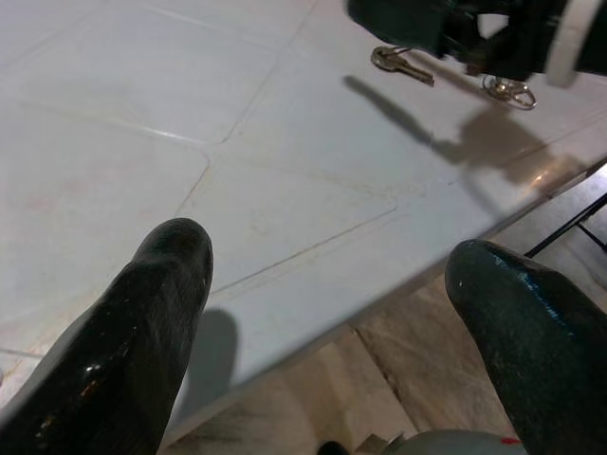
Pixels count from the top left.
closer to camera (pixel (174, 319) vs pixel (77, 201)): Pixel (174, 319).
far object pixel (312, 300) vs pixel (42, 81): Pixel (42, 81).
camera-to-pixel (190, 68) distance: 22.4 cm.
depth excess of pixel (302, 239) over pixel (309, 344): 2.5 cm.
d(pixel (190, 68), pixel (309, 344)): 17.2 cm.
